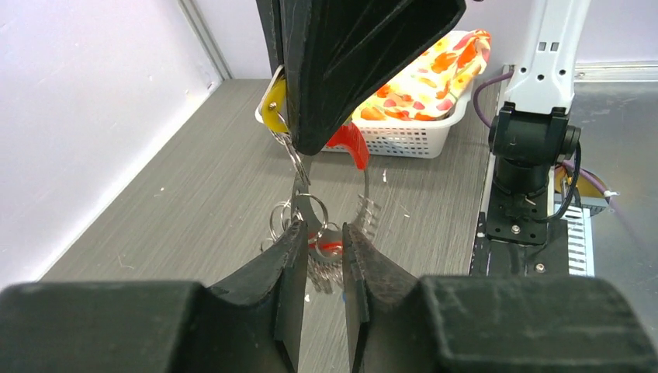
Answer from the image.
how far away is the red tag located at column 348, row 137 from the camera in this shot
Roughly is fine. 7 inches
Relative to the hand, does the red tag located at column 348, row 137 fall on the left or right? right
